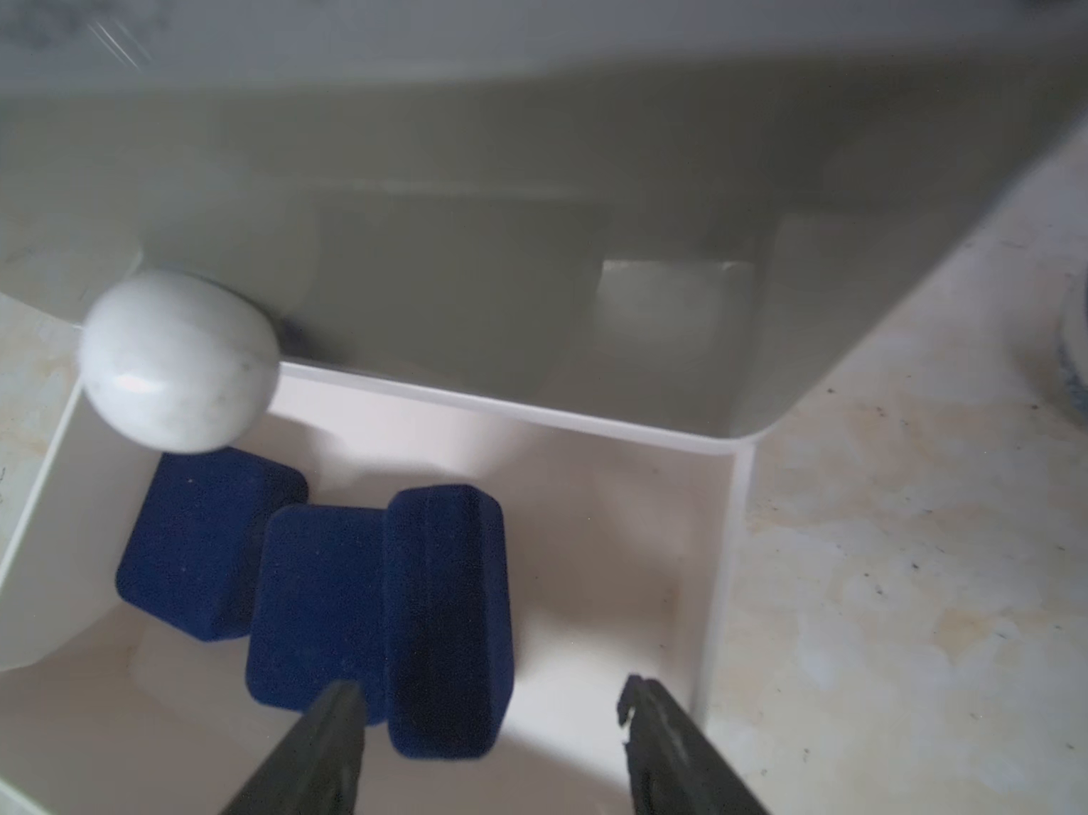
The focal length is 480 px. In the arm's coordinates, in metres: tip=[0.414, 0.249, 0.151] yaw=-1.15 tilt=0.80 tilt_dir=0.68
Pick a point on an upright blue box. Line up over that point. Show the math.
Upright blue box: at (446, 621)
Where the gripper would land: (548, 643)
Gap right in the picture ≈ -0.019 m
Gap up in the picture ≈ 0.009 m
Picture right, in the arm's axes = (cos(yaw), sin(yaw)) = (cos(-1.15), sin(-1.15)) = (0.408, -0.913)
Picture up, in the arm's axes = (-sin(yaw), cos(yaw)) = (0.913, 0.408)
Move = gap right * picture right + gap up * picture up = -0.019 * (0.408, -0.913) + 0.009 * (0.913, 0.408) = (0.000, 0.021) m
Target = tip + move = (0.414, 0.249) + (0.000, 0.021) = (0.414, 0.270) m
Length of the move = sqrt(0.000^2 + 0.021^2) = 0.021 m
Lined up already (within 0.02 m)? 0.021 >= 0.02, so no
